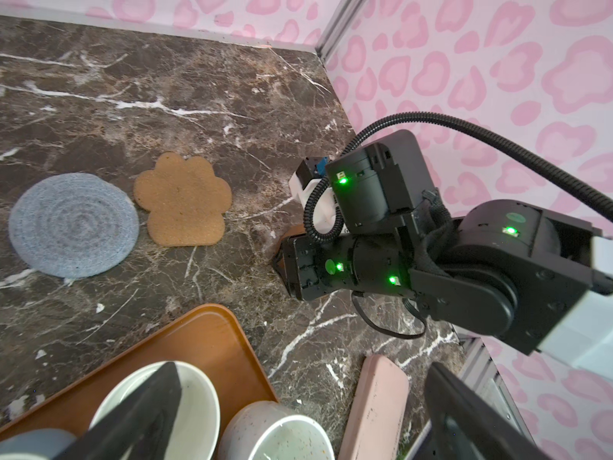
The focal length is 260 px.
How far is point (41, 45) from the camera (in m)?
0.31
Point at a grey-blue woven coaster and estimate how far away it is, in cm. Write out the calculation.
Pixel: (73, 225)
Opposite edges: (63, 174), (83, 277)
Span in the image = √((83 - 63)² + (277 - 174)²) = 105 px
Actual span ≈ 10.8 cm
Distance = focal length · actual span / span in the image = 260 · 10.8 / 105 = 26.7 cm
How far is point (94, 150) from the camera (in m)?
0.30
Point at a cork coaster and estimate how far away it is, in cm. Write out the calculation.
Pixel: (182, 199)
Opposite edges: (183, 158), (183, 246)
Span in the image = 246 - 158 = 88 px
Actual span ≈ 11.4 cm
Distance = focal length · actual span / span in the image = 260 · 11.4 / 88 = 33.7 cm
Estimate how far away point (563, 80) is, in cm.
37.4
